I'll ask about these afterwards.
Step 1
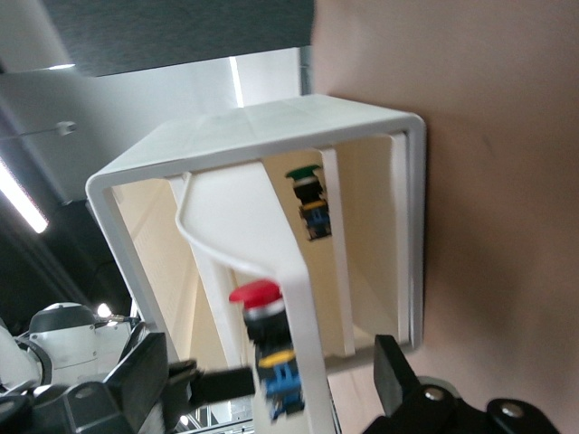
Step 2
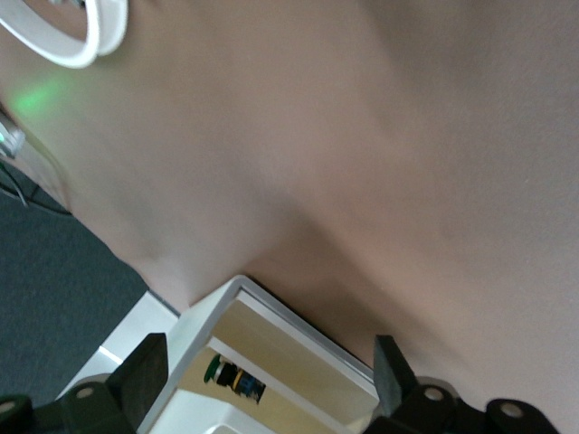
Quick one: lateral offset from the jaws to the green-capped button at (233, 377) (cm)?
left 6.4 centimeters
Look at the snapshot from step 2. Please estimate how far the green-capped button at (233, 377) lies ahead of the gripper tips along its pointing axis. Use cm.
~26.4 centimeters
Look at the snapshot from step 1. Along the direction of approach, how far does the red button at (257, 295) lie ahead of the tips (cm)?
~4.3 centimeters
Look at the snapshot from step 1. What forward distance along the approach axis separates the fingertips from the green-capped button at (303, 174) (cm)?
~20.8 centimeters
